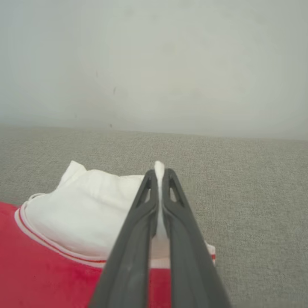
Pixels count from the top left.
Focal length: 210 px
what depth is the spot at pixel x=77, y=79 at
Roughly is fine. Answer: Looks like 49 centimeters.
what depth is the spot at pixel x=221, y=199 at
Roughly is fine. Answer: Looks like 22 centimeters.
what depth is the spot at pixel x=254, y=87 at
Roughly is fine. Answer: Looks like 41 centimeters.
